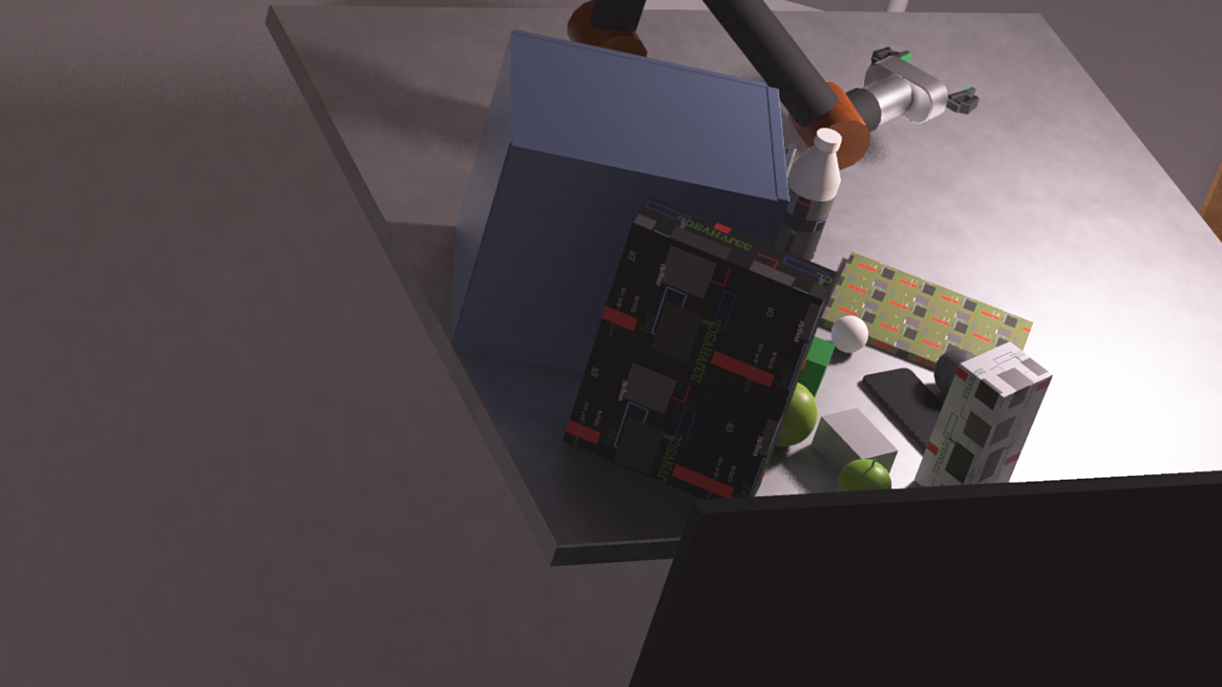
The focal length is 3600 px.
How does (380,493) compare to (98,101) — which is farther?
(98,101)

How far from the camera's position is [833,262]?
4.32 m

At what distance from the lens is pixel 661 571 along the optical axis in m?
4.97

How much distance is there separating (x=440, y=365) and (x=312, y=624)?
24.98 inches

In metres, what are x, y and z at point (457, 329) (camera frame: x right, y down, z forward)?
(-0.169, -0.015, 3.980)

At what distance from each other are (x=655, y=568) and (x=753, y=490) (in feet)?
3.71

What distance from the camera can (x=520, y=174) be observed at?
151.73 inches

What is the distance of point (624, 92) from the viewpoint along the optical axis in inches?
156.60

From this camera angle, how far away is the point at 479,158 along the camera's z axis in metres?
4.07

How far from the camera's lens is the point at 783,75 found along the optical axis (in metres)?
4.28

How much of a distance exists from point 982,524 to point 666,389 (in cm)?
40.7

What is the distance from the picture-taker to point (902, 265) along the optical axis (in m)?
4.36

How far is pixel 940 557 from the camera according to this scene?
361.2 cm

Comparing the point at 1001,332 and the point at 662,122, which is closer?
the point at 662,122

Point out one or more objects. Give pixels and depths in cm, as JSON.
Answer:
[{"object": "block", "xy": [852, 440], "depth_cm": 397.4}, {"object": "bottle", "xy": [811, 196], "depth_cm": 421.4}]

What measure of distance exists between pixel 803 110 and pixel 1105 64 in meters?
2.26

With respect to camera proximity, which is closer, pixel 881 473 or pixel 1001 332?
pixel 881 473

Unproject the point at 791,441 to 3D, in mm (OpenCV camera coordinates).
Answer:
(199, 108, 3971)
